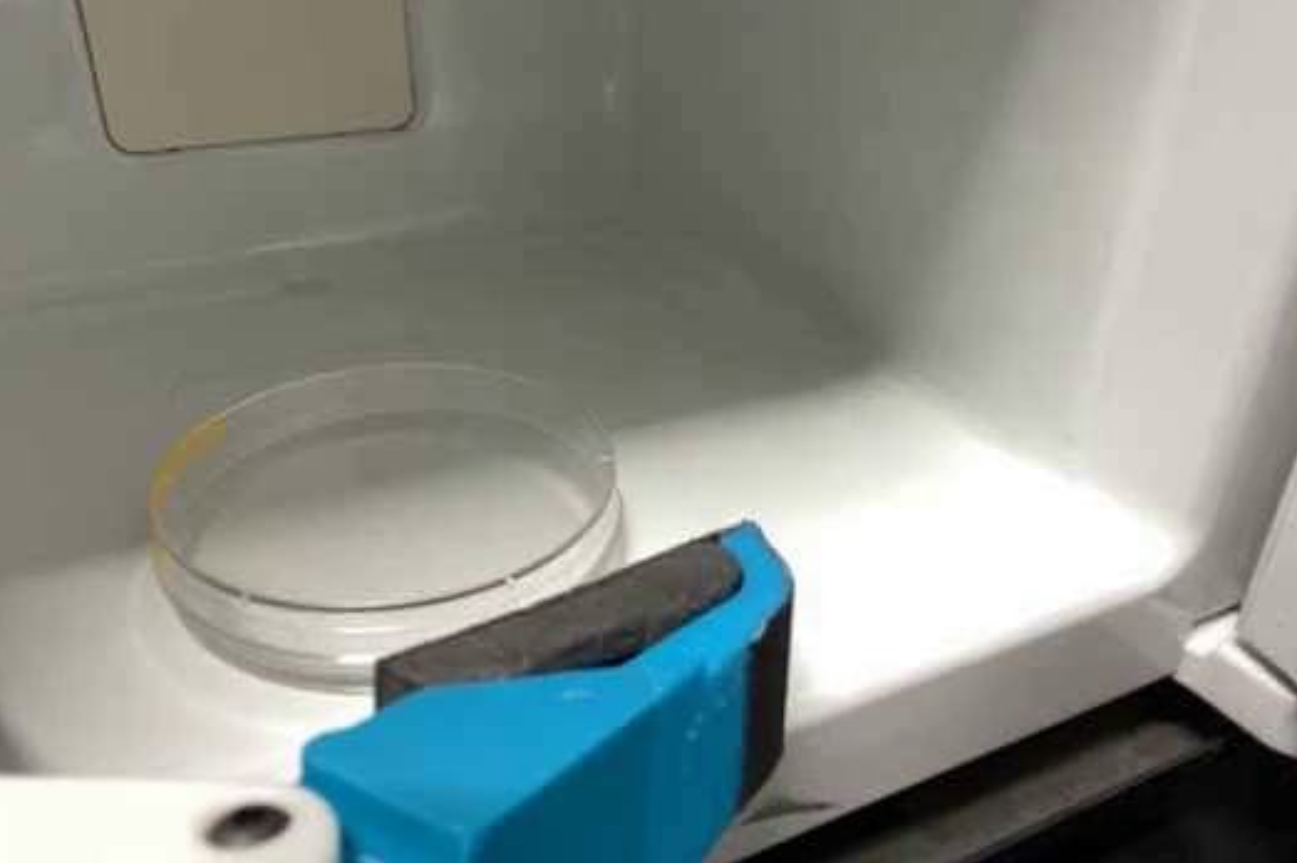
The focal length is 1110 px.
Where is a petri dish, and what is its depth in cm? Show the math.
Location: (355, 514)
Endpoints: (177, 606), (575, 409)
Size in the image = √((575 - 177)² + (606 - 409)²) = 444 px
Actual size ≈ 10.1 cm
Distance = focal length · actual size / size in the image = 1110 · 10.1 / 444 = 25.2 cm
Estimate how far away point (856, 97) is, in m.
0.317
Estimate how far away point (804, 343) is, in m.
0.355
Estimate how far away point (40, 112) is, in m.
0.359
